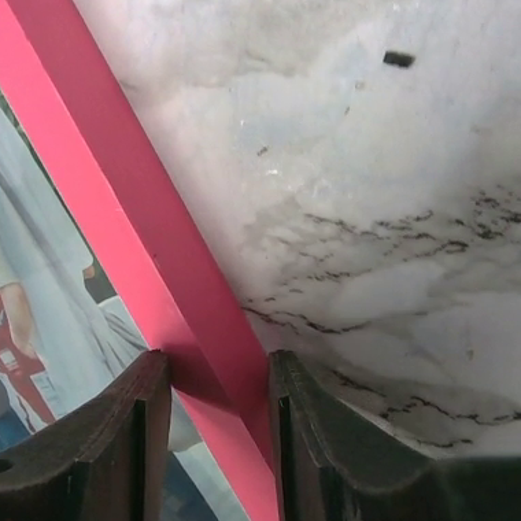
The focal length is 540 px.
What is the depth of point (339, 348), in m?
0.14
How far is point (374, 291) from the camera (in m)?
0.12
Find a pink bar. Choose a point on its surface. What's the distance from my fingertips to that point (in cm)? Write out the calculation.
Where the fingertips would meet: at (221, 362), depth ≈ 14.9 cm
Pink bar: at (50, 67), depth ≈ 12.5 cm
Ahead = object depth − fingertip depth = 12.5 − 14.9 = -2.4 cm
Right of the fingertips ≈ -3.9 cm
Down from the fingertips ≈ -7.2 cm
Total distance = √(ahead² + right² + down²) = √((-2.4)² + (-3.9)² + (-7.2)²) = 8.5 cm
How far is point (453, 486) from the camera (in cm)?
3.2
